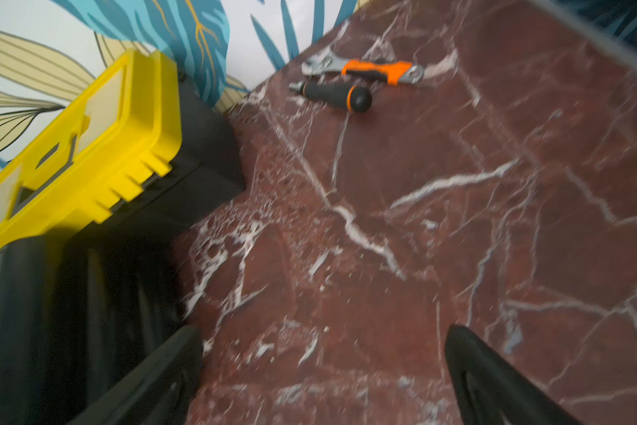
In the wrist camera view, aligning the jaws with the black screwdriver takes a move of 16mm to the right and 41mm up.
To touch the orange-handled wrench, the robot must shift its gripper 54mm to the right, 69mm up and 341mm forward.
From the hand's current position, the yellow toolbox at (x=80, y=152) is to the left.
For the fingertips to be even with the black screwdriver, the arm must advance 313mm.
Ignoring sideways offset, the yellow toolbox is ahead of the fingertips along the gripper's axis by 214mm.
